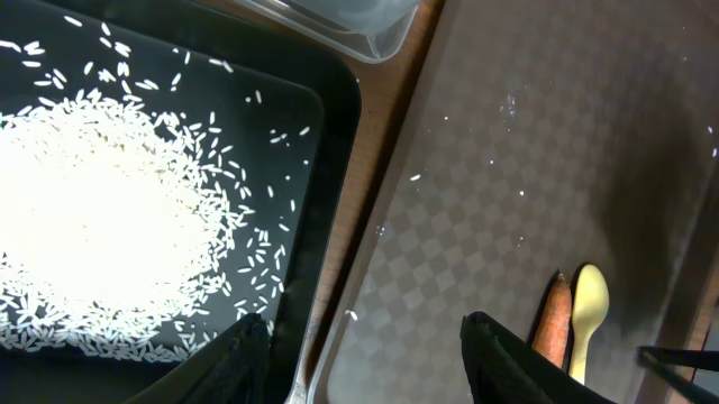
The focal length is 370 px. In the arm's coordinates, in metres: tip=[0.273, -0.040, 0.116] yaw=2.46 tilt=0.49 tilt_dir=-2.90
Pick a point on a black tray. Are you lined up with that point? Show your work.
Black tray: at (303, 77)
Going straight down, the gripper lands at: (295, 247)
Gap right in the picture ≈ 0.003 m
Gap up in the picture ≈ 0.094 m
Picture right, in the arm's axes = (cos(yaw), sin(yaw)) = (cos(2.46), sin(2.46)) = (-0.777, 0.630)
Picture up, in the arm's axes = (-sin(yaw), cos(yaw)) = (-0.630, -0.777)
Move = gap right * picture right + gap up * picture up = 0.003 * (-0.777, 0.630) + 0.094 * (-0.630, -0.777) = (-0.062, -0.071) m
Goal = tip + move = (0.273, -0.040) + (-0.062, -0.071) = (0.211, -0.111) m
Length of the move = sqrt((-0.062)^2 + (-0.071)^2) = 0.094 m
Lined up (within 0.02 m)? 0.094 >= 0.02, so no
